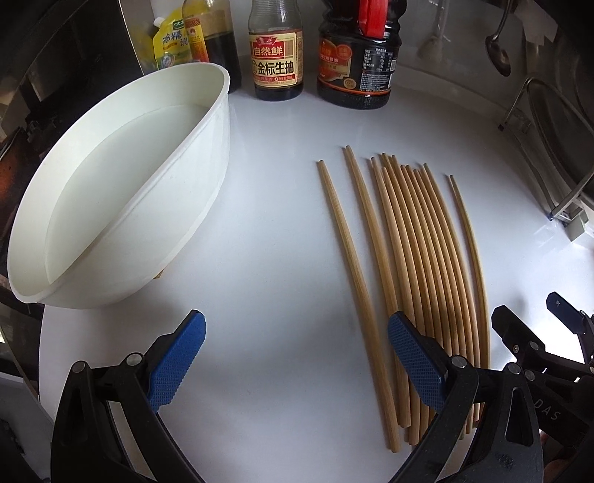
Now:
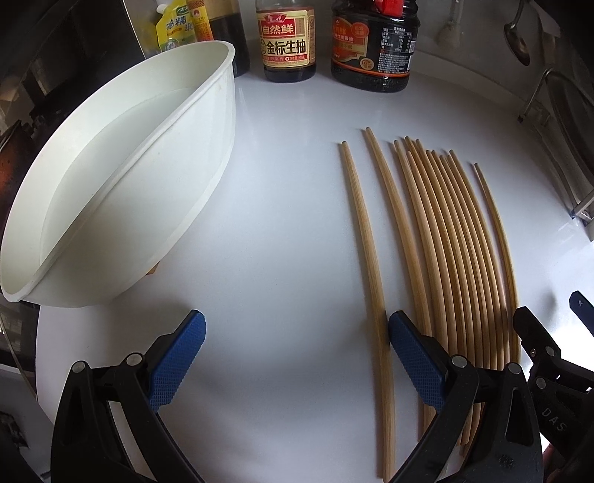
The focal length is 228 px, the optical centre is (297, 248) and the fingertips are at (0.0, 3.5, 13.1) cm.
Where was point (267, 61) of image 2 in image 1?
[257, 81]
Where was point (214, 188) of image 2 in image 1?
[213, 201]
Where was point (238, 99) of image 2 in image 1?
[231, 116]
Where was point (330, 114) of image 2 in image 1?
[314, 133]
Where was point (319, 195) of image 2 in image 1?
[302, 209]
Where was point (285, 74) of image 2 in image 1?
[274, 92]
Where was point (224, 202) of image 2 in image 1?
[221, 213]
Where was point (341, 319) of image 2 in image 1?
[326, 316]
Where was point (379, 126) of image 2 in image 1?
[359, 143]
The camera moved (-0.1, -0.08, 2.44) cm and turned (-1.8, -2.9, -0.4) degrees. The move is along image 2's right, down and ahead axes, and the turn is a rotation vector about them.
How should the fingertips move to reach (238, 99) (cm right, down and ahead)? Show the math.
In image 1: (231, 116)
Lens distortion: too large to triangulate
Depth by eye ≈ 21.5 cm
Right of the camera ≈ -6.7 cm
Down from the camera ≈ -17.0 cm
Offset = (right, down, depth) - fingertips = (-6.7, -17.0, 21.5) - (0.0, 3.5, 13.1) = (-6.7, -20.5, 8.4) cm
Between the fingers? no
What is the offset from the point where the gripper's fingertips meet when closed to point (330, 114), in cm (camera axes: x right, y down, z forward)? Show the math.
In image 1: (314, 133)
Lens distortion: too large to triangulate
Depth by eye ≈ 18.9 cm
Right of the camera ≈ 3.1 cm
Down from the camera ≈ -12.7 cm
Offset = (right, down, depth) - fingertips = (3.1, -12.7, 18.9) - (0.0, 3.5, 13.1) = (3.1, -16.2, 5.8) cm
Between the fingers? no
